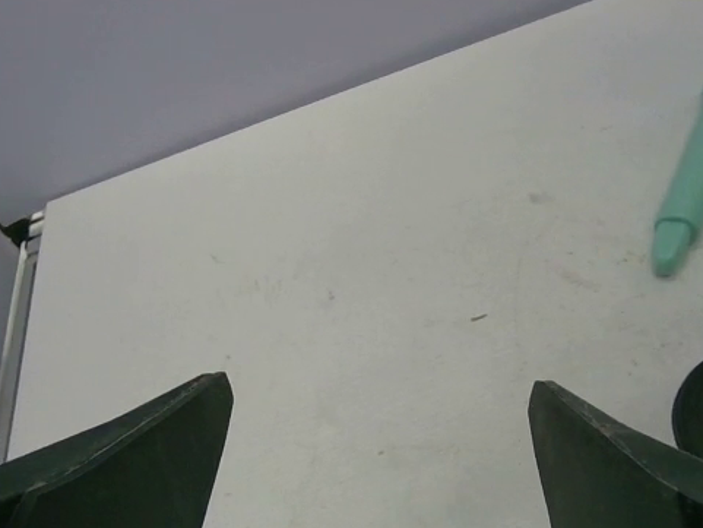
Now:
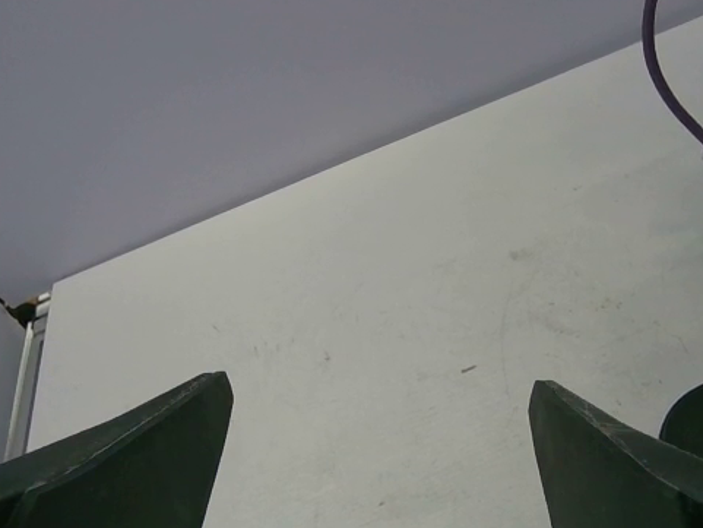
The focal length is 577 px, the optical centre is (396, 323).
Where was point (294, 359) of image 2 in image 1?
[296, 297]
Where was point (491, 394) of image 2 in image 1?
[501, 345]
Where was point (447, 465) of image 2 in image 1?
[451, 417]
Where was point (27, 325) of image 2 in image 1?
[20, 245]
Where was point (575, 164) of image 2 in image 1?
[605, 101]
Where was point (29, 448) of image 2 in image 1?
[24, 374]
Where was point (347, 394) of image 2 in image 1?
[350, 337]
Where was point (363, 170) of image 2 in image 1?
[376, 96]
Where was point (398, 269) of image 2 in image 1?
[409, 207]
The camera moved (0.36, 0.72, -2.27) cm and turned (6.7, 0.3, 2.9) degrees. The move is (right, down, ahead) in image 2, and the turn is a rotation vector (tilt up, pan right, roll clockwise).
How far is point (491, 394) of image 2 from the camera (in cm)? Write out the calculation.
Same point in image 1: (501, 345)
Lens distortion: small
Corrected for the turn = (501, 345) rotated by (-6.7, -0.3, -2.9) degrees = (502, 408)
Parallax in y = 408 - 394 = 14 px
Pixels from centre = 408 - 323 = 85 px
Depth = (focal length × move down - pixels from centre × move ahead) / parallax = (577 × 0.72 - 85 × (-2.27)) / 14 = (415.44 - (-192.95)) / 14 = 608.39 / 14 = 43.5 cm
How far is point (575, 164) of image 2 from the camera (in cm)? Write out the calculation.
Same point in image 1: (605, 101)
Lens distortion: small
Corrected for the turn = (605, 101) rotated by (-6.7, -0.3, -2.9) degrees = (584, 166)
Parallax in x = 584 - 575 = 9 px, too small to triangulate
Depth ≈ 58.0 cm
